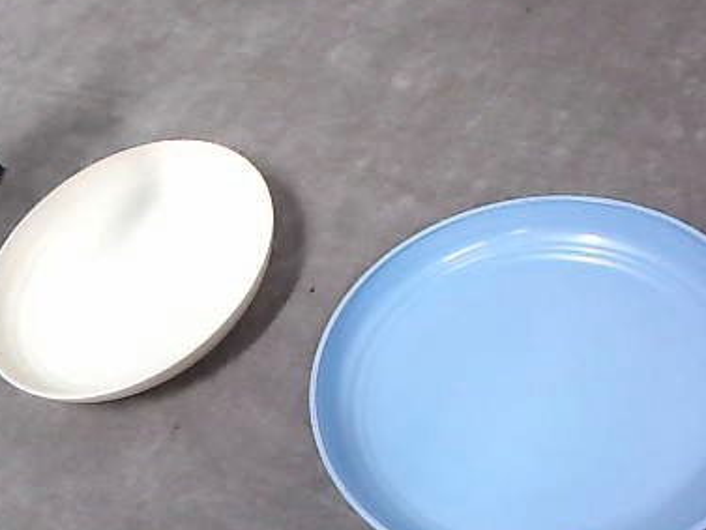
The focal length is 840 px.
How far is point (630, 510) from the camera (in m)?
0.347
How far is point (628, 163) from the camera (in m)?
0.445
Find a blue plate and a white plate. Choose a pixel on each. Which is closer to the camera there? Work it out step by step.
Blue plate: pixel (553, 368), depth: about 39.3 cm
White plate: pixel (133, 268), depth: about 54.0 cm
Depths: 39.3 < 54.0
Answer: blue plate
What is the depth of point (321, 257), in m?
0.491
